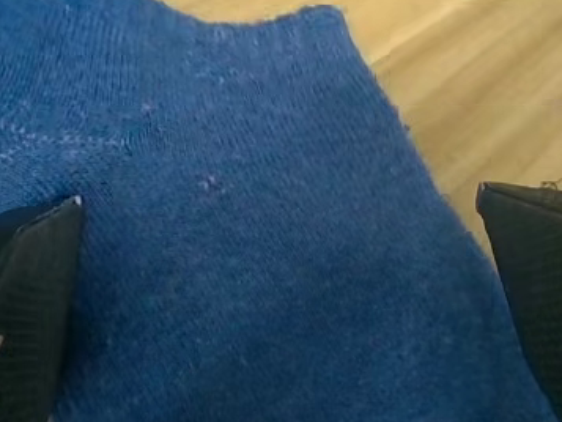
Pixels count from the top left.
depth to point column 82, row 87 (inches)	4.4
depth to point column 260, row 252 (inches)	4.2
depth to point column 476, row 257 (inches)	4.7
depth to point column 334, row 222 (inches)	4.5
